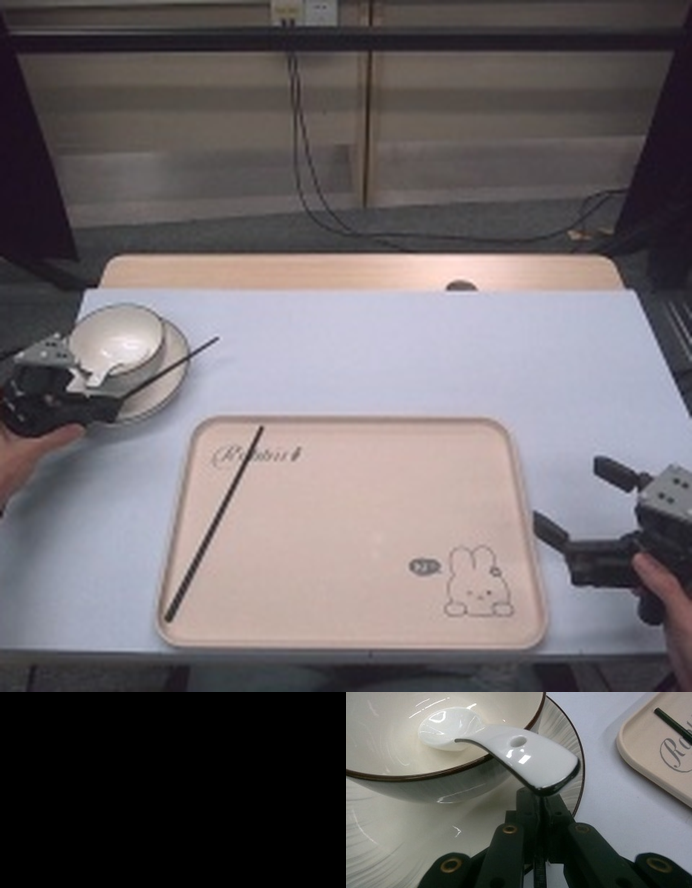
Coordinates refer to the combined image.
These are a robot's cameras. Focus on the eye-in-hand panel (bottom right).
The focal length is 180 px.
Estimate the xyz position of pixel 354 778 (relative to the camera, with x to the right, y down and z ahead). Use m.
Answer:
(-0.061, -0.004, 0.065)

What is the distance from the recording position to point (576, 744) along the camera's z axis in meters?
0.126

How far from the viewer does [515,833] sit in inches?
2.64

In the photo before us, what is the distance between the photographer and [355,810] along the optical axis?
120 millimetres

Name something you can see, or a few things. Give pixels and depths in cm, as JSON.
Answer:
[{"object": "white ceramic spoon", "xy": [517, 749], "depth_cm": 5.6}]

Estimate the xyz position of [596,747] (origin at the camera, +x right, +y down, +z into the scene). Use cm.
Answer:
(7.1, -3.9, 16.2)

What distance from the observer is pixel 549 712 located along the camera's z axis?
5.64 inches

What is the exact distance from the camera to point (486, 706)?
13.0 centimetres

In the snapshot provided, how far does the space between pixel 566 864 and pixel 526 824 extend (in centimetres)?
2.3

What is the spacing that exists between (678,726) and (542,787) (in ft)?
0.652

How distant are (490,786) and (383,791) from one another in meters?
0.045

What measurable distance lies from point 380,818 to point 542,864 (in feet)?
0.380

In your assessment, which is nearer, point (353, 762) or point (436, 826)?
point (353, 762)

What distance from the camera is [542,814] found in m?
0.087

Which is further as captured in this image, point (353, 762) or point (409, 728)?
point (409, 728)

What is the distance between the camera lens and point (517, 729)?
6.4cm

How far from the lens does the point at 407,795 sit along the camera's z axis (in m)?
0.075
